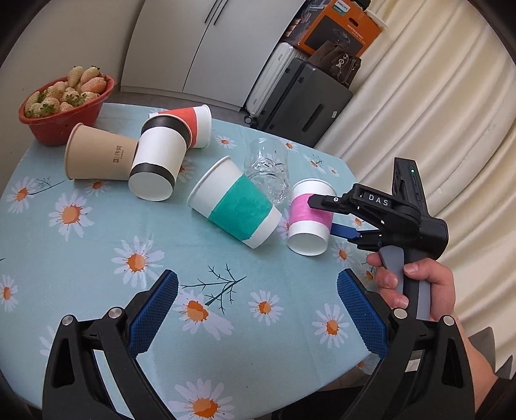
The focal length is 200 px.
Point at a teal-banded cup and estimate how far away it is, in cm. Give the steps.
Location: (224, 196)
Edge pixels: (203, 175), (268, 236)
Span in the image = sqrt((268 - 203)^2 + (236 - 175)^2) = 89 px
Real span ≈ 9.2 cm
Distance from the camera = focal length * real span / span in the image = 200 * 9.2 / 89 = 20.7 cm
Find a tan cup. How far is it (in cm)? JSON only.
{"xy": [95, 153], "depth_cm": 15.6}
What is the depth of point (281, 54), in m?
1.04
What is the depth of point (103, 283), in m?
0.14
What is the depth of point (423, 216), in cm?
15.7
